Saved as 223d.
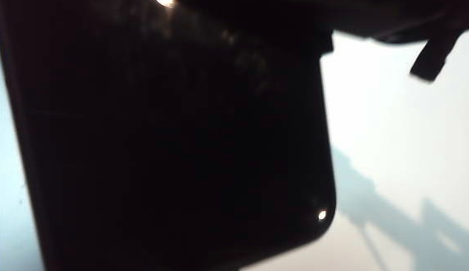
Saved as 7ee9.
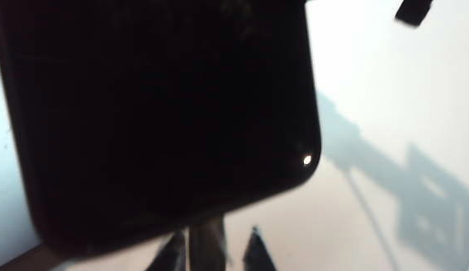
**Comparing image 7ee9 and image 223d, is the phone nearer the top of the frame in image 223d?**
No.

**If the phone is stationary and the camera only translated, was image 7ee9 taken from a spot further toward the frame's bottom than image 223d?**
Yes.

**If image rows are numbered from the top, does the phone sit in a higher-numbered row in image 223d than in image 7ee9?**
Yes.

